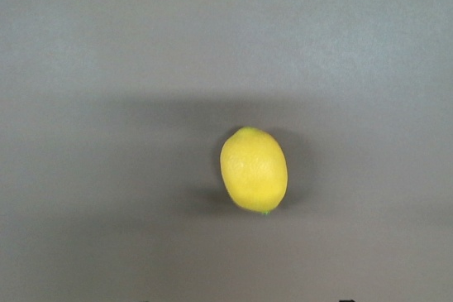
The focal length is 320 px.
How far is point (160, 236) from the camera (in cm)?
38.0
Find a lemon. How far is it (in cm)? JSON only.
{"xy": [252, 158], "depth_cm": 30.0}
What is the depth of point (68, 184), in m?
0.366
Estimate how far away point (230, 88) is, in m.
0.321
